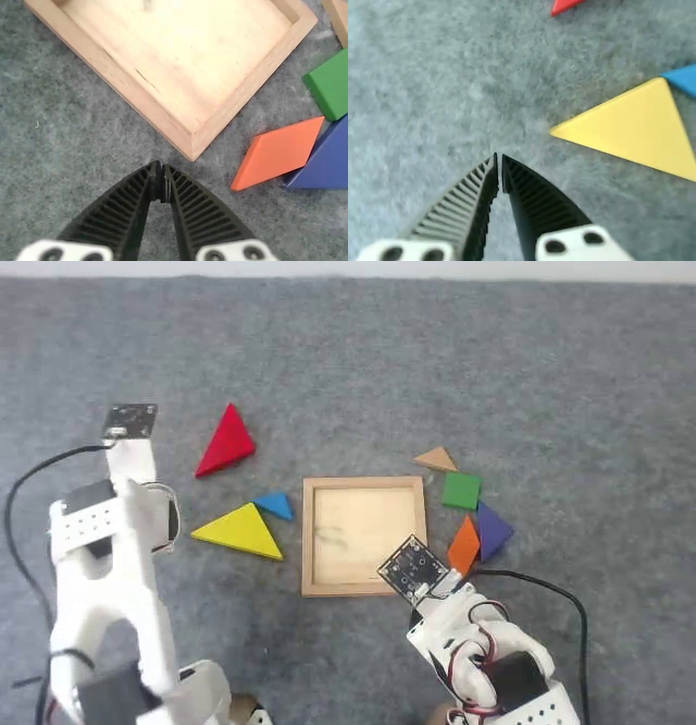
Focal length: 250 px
[request] How far away from the viewer does the yellow triangle at (635, 127) sit?
[reply] About 134 millimetres from the camera.
[request] Give the depth of the spot at pixel (643, 82) relative to the camera.
[reply] 131 millimetres from the camera.
[request] Looking at this photo, what's the depth of the spot at pixel (566, 115)?
[reply] I'd estimate 138 millimetres.
[request] Need depth of the spot at pixel (621, 181) from the camera.
[reply] The camera is 149 millimetres from the spot at pixel (621, 181).
[request] Depth to the spot at pixel (589, 18), please.
[reply] About 123 millimetres.
[request] Which would the camera see as farther away: the spot at pixel (661, 46) or the spot at pixel (566, 181)?
[reply] That would be the spot at pixel (566, 181).
